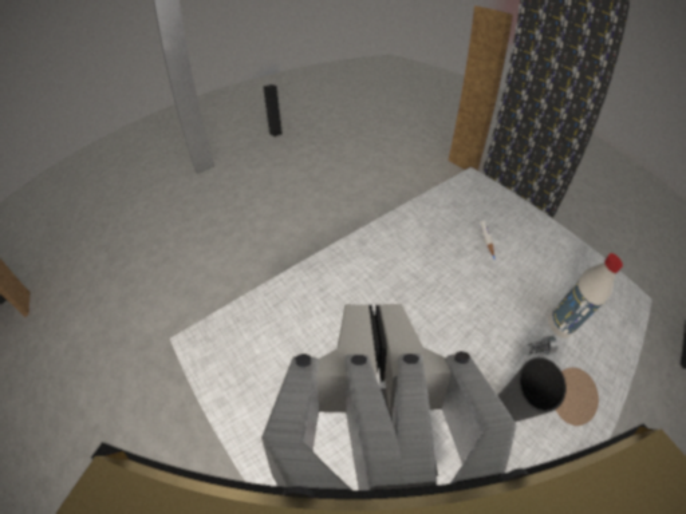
Looking at the marker seen at <487, 237> and the bolt seen at <544, 346>, the one further back is the marker.
The bolt seen at <544, 346> and the cup seen at <536, 390> sit about 9.5 cm from each other.
Measured from the camera, the coaster seen at <579, 398> is 35.5 cm away.
Out of pixel <75, 265> and the cup seen at <536, 390>, closest to the camera is the cup seen at <536, 390>.
The bottle seen at <584, 297> lies at roughly 36.9 cm from the camera.
Along the camera's viewing axis, pixel <215, 341> is 44.7 cm out.
In camera coordinates, pixel <543, 153> has a depth of 129.8 cm.
Between pixel <166, 329> and pixel <273, 126>, the one that comes first in depth is pixel <166, 329>.
